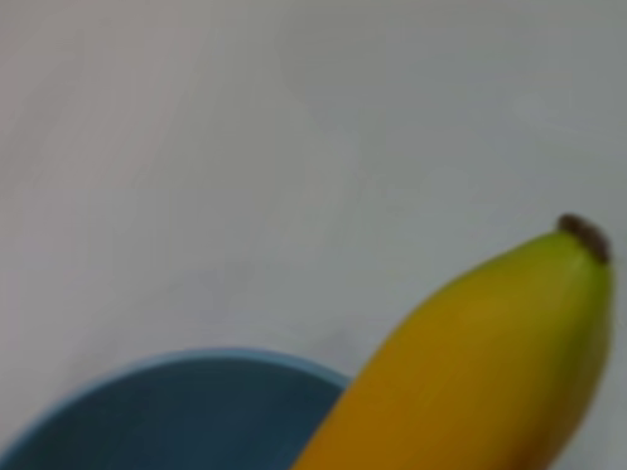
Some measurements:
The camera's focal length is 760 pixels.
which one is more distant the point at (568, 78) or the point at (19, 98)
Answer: The point at (19, 98).
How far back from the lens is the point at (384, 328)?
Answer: 26.6 cm.
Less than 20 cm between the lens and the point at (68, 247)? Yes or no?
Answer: No.
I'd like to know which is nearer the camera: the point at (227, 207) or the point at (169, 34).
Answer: The point at (227, 207).
